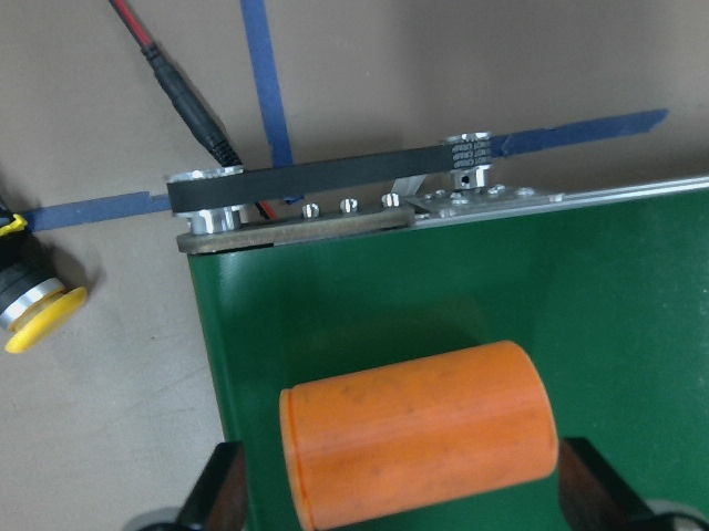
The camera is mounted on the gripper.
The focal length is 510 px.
### For this image, determine the depth of pixel <637, 37>.
From where the picture was taken, pixel <637, 37> is about 24 cm away.

### Do you think pixel <434, 264> or pixel <531, 21> is closer to the camera?
Between pixel <531, 21> and pixel <434, 264>, the nearer to the camera turns out to be pixel <434, 264>.

### farther from camera: pixel <593, 145> than pixel <286, 388>? Yes or no?
yes

### Tell me how far into the scene pixel <338, 251> sits, measured from the camera.
From where the picture was taken, pixel <338, 251> is about 18 cm away.

### Guess how far pixel <362, 368> is from the lens.
Pixel <362, 368> is at a depth of 19 cm.

### how far pixel <362, 368> from pixel <338, 251>
distance from pixel <362, 368> to pixel <338, 251> is roughly 5 cm

